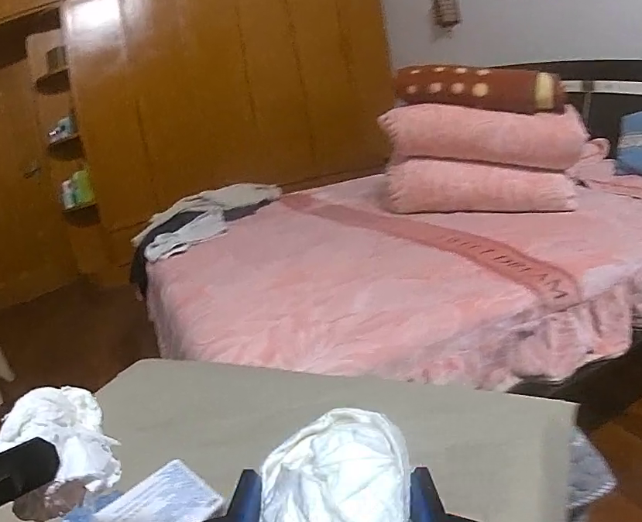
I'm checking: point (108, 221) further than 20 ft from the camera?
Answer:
no
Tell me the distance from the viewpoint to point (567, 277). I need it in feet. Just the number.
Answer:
2.9
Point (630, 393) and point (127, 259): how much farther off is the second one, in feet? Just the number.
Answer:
6.8
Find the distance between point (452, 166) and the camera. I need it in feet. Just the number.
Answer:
4.6
